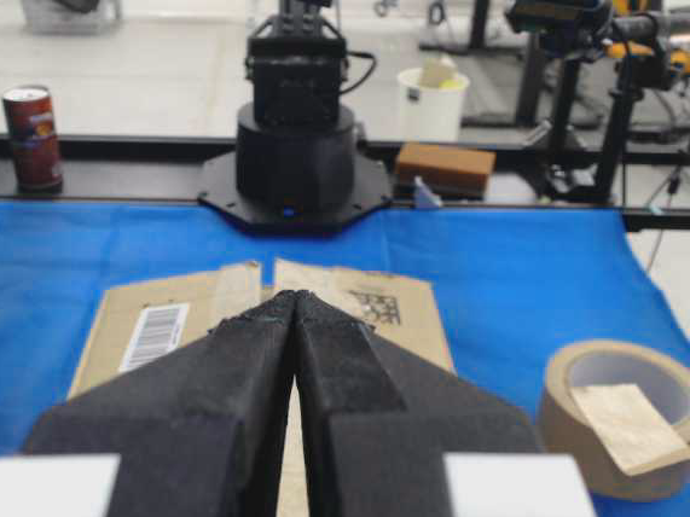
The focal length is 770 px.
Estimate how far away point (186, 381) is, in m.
0.09
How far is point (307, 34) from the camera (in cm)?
75.5
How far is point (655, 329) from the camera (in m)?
0.64
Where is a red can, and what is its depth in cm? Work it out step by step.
Pixel: (33, 135)
Edges: (10, 144), (56, 137)
Apparent size = sqrt((56 - 10)^2 + (144 - 137)^2) = 47 px
True size: about 5.3 cm
Depth = focal length * true size / apparent size = 770 * 5.3 / 47 = 86.8 cm
